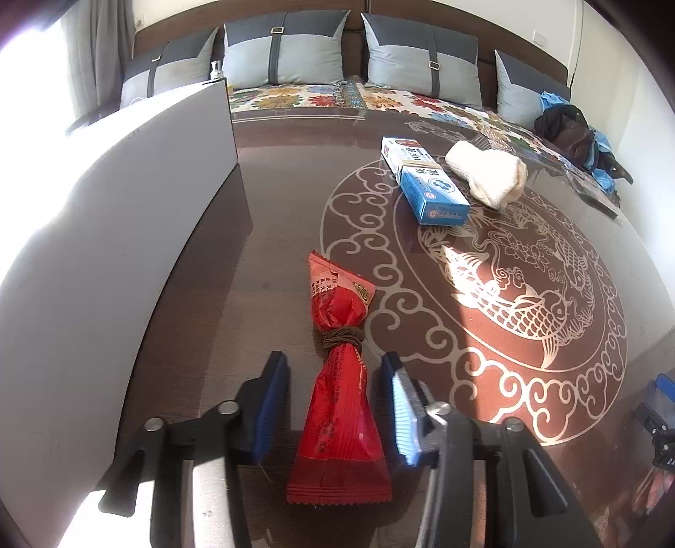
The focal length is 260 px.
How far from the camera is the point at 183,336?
0.136 metres

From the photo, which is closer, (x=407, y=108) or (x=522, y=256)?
(x=522, y=256)

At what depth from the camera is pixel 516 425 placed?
61 millimetres

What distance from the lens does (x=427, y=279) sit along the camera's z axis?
16.5 cm

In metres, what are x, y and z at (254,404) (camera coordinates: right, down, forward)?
(-0.027, 0.039, 0.083)

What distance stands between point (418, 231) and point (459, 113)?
3.032ft

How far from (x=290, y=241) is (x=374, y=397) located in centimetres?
11.8

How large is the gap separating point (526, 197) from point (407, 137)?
0.186 m

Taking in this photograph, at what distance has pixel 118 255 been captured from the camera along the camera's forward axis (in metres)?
0.104

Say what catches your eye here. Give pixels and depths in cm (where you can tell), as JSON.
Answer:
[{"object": "dark bag", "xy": [570, 127]}, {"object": "tall grey panel", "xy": [106, 236]}, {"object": "dark glass table", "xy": [527, 380]}, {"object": "red snack packet", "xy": [340, 380], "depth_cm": 10.0}, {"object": "cream rolled cloth", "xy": [490, 173], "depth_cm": 19.5}]

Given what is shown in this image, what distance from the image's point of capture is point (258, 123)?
0.335 metres

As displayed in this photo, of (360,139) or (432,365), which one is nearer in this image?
(432,365)

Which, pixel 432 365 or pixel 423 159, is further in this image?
pixel 423 159

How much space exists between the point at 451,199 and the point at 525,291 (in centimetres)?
9.3

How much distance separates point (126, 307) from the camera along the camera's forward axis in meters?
0.114

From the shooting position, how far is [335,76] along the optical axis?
0.809 m

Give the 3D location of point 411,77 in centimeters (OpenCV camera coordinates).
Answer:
(34.3, -91.0, 77.7)

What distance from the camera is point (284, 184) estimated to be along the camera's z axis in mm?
223
